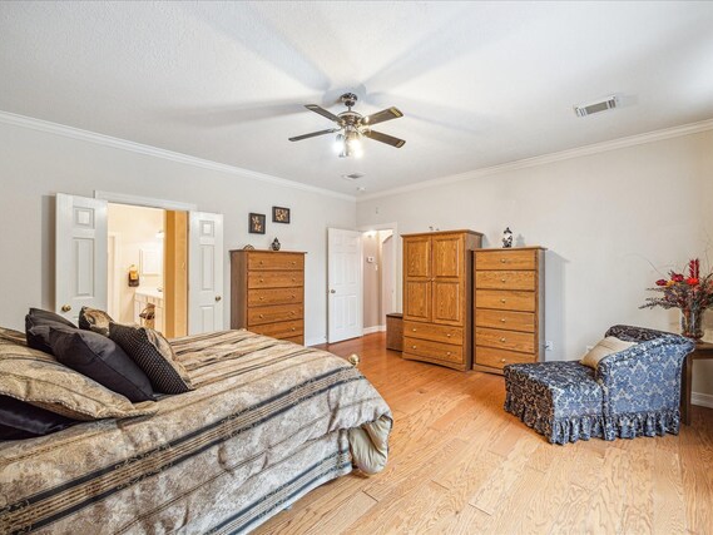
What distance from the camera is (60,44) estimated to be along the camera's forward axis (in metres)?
2.03

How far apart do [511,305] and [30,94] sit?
16.3 feet

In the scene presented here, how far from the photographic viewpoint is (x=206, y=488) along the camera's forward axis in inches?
54.2

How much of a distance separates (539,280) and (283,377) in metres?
3.29

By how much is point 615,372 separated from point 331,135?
327cm

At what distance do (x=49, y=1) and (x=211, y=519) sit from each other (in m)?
2.67

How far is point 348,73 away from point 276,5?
2.25 feet

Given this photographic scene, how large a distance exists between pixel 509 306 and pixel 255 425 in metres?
3.32

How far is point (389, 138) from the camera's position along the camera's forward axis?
2627 millimetres

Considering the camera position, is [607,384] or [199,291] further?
[199,291]

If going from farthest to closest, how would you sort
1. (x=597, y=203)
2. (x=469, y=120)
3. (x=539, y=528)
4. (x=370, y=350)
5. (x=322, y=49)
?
(x=370, y=350) > (x=597, y=203) > (x=469, y=120) > (x=322, y=49) > (x=539, y=528)

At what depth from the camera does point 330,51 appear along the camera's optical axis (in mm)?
2097

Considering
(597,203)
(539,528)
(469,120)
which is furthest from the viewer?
(597,203)

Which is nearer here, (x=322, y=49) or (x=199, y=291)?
(x=322, y=49)

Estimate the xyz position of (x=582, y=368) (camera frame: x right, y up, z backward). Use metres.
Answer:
(1.95, -0.88, -2.85)

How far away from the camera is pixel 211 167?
14.2 ft

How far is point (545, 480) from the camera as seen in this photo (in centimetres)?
204

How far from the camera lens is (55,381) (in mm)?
1163

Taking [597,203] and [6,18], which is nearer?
[6,18]

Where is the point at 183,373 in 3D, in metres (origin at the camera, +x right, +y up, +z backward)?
(-0.85, -0.52, -1.62)

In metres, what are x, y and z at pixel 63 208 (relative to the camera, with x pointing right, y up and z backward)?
(-2.80, 0.56, -3.13)

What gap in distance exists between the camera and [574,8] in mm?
1746

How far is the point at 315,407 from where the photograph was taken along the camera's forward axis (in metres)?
1.82
